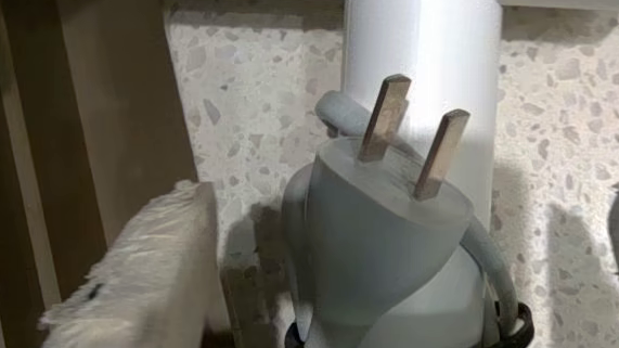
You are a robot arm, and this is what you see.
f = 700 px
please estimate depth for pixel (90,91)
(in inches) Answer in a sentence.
In this image, the depth of pixel (90,91) is roughly 30 inches.
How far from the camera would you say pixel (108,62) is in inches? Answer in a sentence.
The picture puts pixel (108,62) at a depth of 30 inches.
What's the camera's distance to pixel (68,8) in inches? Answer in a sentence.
Relative to the camera, pixel (68,8) sits at a depth of 31 inches.
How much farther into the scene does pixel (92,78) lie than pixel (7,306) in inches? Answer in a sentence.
Along the optical axis, pixel (92,78) is offset behind pixel (7,306) by 5 inches.
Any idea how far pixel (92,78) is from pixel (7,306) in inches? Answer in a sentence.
distance from pixel (92,78) to pixel (7,306) is roughly 10 inches
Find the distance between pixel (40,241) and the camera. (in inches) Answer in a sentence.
Pixel (40,241) is at a depth of 27 inches.
